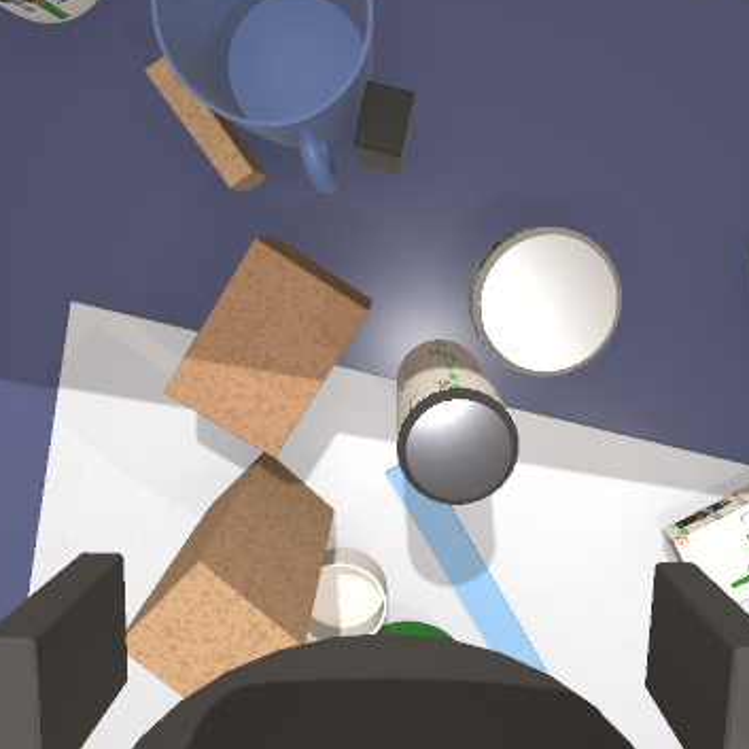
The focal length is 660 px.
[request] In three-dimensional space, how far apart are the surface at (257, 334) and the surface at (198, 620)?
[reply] 14.2 centimetres
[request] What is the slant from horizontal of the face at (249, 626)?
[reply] 0°
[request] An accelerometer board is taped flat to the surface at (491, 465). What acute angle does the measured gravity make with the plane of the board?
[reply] 89°
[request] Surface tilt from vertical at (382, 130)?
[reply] 90°
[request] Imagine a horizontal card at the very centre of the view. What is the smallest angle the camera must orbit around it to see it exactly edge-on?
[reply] 78°
